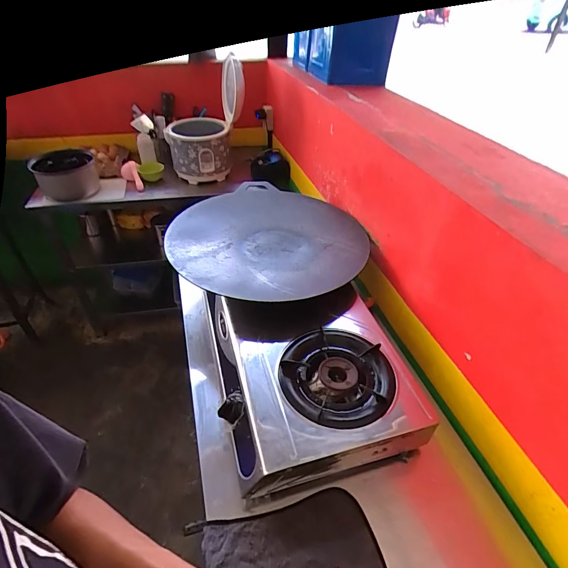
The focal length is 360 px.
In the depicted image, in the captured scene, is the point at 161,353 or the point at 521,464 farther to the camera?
the point at 161,353

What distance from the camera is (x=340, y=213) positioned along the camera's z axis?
1.116 meters

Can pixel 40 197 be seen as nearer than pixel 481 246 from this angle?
No

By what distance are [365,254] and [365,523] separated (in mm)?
599

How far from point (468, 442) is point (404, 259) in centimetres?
44.0

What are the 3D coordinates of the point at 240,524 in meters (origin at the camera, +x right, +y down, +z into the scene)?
(-0.072, 0.404, 0.604)

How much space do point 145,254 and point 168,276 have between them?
0.176 meters

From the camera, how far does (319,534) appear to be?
0.599 m

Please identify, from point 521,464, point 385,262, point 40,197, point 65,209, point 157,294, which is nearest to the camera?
point 521,464

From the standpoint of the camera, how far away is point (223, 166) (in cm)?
163.3

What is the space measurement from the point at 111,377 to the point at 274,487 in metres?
1.565

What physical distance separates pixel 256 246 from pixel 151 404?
1171 mm

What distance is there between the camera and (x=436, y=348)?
808 millimetres

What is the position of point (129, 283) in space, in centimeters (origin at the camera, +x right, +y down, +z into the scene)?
(-91.5, -0.6, 213.1)

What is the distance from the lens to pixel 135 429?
1680 millimetres

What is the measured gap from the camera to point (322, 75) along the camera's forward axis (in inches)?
53.59

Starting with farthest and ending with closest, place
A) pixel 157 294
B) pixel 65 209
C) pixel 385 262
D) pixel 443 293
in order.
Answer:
pixel 157 294, pixel 65 209, pixel 385 262, pixel 443 293

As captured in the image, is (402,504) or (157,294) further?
(157,294)

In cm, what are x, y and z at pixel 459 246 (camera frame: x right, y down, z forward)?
(34.8, -7.5, 71.6)

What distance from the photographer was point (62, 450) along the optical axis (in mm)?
367

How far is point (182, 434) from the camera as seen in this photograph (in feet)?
5.276

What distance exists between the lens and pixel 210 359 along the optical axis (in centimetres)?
88.2

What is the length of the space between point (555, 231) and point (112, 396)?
75.38 inches
